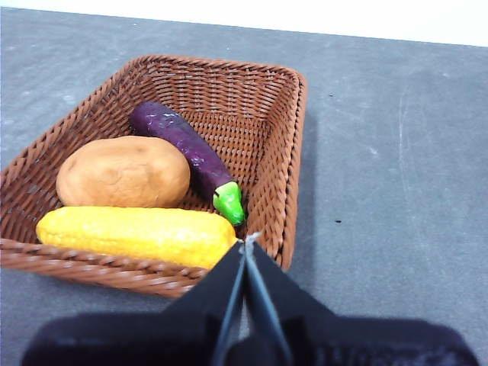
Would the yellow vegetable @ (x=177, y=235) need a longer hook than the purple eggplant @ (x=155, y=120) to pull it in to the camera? no
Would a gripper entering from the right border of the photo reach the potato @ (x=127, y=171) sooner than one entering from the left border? no
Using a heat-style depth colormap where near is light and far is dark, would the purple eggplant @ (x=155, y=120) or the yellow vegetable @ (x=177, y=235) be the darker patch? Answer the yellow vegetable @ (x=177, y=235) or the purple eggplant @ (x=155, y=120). the purple eggplant
